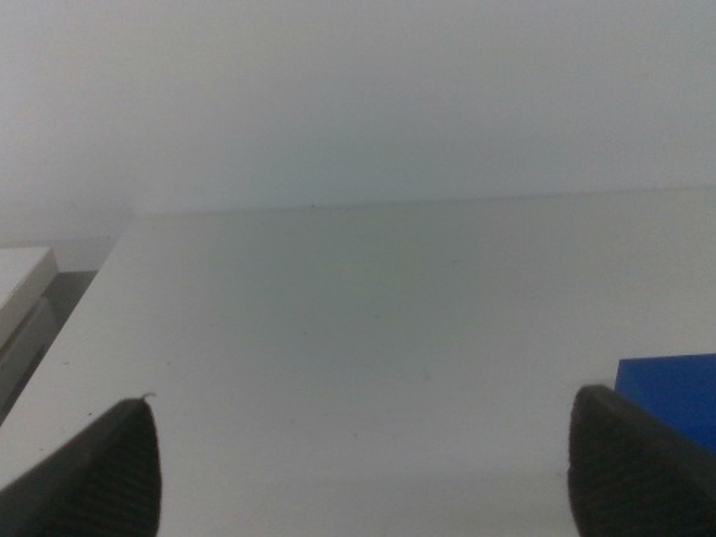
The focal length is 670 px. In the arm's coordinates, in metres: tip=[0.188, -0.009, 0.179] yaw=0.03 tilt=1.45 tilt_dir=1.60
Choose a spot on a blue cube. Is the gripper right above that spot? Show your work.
Blue cube: at (691, 390)
Going straight down, the gripper lands: below the image
Gap right in the image ≈ 0.148 m
Gap up in the image ≈ 0.145 m
Image right, in the arm's axes = (cos(yaw), sin(yaw)) = (cos(0.03), sin(0.03)) = (1.000, 0.030)
Image up, in the arm's axes = (-sin(yaw), cos(yaw)) = (-0.030, 1.000)
Move = gap right × image right + gap up × image up = 0.148 × (1.000, 0.030) + 0.145 × (-0.030, 1.000) = (0.144, 0.149) m
Target = tip + move = (0.188, -0.009) + (0.144, 0.149) = (0.332, 0.140) m
Distance to move = √(0.144² + 0.149²) = 0.207 m
Lined up (within 0.02 m)? 0.207 ≥ 0.02, so no
